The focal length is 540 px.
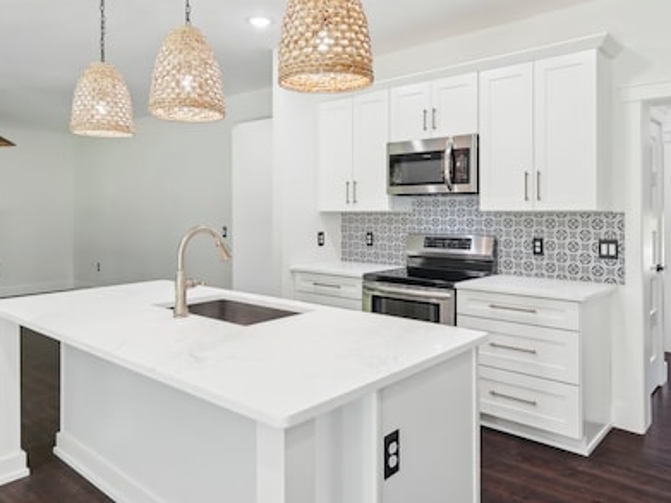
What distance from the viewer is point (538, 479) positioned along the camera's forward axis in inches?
105

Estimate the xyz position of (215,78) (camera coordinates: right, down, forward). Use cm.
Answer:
(-51, -74, 226)

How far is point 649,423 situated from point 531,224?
4.48 feet

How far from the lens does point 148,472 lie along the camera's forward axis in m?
2.39

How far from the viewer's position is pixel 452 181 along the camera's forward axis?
3494mm

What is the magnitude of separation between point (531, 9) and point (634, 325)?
201cm

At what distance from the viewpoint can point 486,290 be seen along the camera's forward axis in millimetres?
3124

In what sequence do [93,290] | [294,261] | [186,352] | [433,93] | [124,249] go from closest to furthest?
[186,352] → [93,290] → [433,93] → [294,261] → [124,249]

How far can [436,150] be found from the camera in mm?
3555

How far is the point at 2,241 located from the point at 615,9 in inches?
328

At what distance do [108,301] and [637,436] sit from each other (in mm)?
2964

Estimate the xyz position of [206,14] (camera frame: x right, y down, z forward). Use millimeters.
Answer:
(-836, -1547, 3440)

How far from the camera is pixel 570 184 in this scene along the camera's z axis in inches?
120

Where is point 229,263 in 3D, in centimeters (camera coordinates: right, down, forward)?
(-116, 12, 597)

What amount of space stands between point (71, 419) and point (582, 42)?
3370 mm

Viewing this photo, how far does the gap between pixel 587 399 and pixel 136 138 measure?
6609 mm

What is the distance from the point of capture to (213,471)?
6.75ft

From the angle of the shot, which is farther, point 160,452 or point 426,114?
point 426,114

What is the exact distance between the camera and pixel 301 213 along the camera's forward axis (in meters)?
4.27

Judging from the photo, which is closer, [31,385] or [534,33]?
[534,33]

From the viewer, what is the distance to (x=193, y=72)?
7.15 feet

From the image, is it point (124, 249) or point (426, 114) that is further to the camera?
point (124, 249)

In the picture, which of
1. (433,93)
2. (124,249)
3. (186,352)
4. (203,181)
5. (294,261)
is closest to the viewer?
(186,352)
